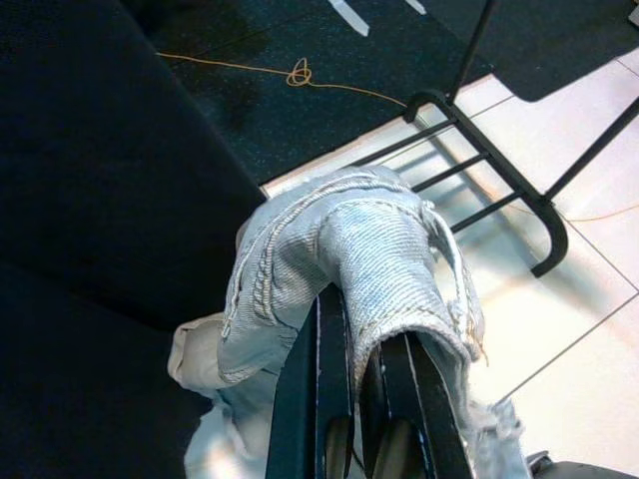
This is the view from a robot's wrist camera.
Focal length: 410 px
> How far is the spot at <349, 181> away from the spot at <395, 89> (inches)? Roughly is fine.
40 inches.
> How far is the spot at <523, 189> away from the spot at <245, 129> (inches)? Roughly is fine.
25 inches.
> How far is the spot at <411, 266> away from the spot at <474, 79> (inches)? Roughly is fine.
46 inches.
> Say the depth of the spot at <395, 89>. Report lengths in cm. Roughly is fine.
106 centimetres.
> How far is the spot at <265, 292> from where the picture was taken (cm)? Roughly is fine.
14 centimetres.
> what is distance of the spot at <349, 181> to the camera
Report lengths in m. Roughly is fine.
0.13 metres.
